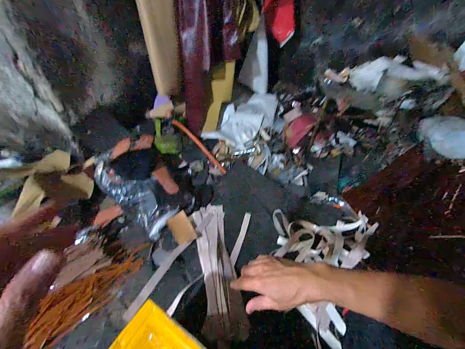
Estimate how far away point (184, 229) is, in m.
0.86
